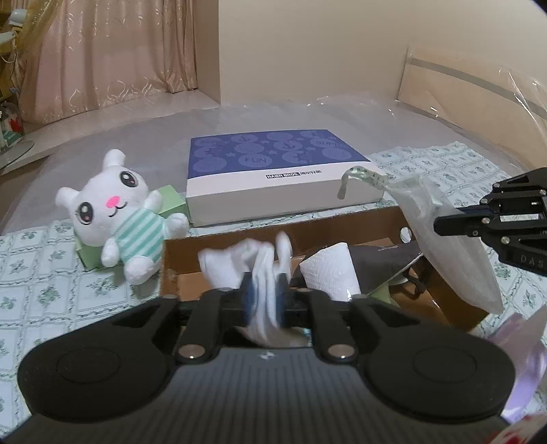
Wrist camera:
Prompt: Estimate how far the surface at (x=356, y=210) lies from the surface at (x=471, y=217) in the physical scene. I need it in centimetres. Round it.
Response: 30

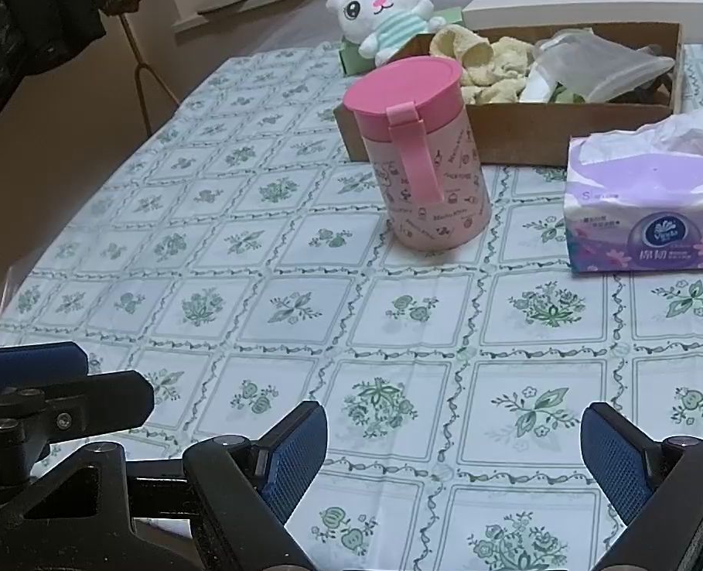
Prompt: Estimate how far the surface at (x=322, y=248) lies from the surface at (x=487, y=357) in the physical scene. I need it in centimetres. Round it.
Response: 21

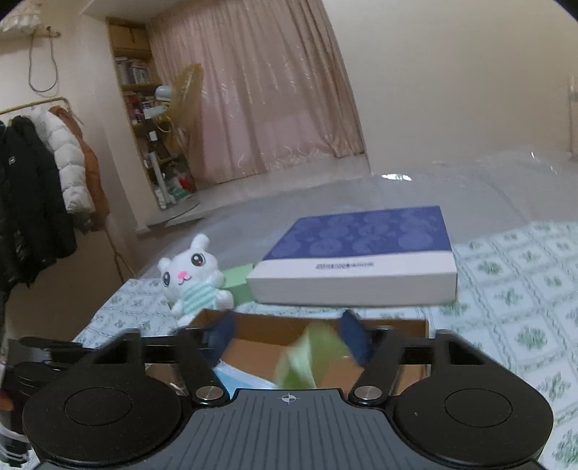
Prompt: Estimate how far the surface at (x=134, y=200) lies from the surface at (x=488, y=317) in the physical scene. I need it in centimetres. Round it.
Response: 189

